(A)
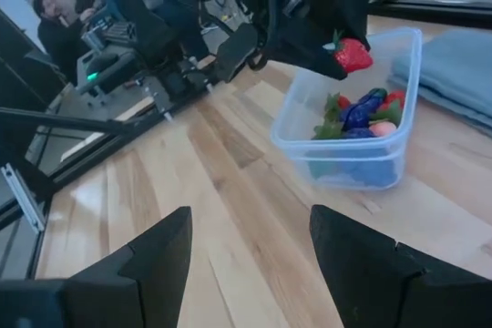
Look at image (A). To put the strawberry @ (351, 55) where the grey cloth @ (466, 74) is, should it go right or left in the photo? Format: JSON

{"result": "right"}

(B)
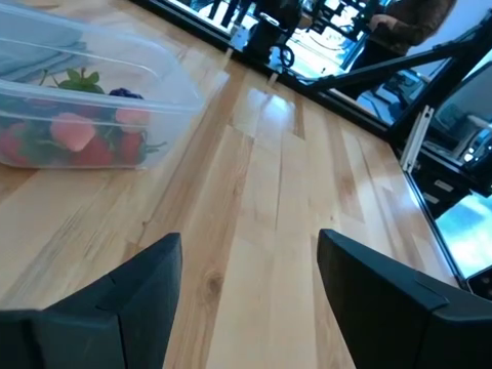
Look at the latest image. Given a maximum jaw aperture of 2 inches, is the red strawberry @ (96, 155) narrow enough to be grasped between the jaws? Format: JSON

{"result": true}

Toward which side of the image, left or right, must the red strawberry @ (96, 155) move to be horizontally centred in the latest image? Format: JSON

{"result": "right"}

